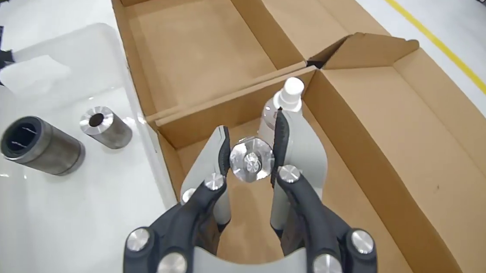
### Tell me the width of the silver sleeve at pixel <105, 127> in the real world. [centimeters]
3.8 centimeters.

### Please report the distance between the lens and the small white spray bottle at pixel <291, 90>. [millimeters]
165 millimeters.

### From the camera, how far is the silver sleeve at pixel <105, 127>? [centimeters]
23.9 centimeters.

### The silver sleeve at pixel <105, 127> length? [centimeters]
6.2 centimeters.

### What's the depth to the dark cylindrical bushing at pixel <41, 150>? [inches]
8.3 inches.

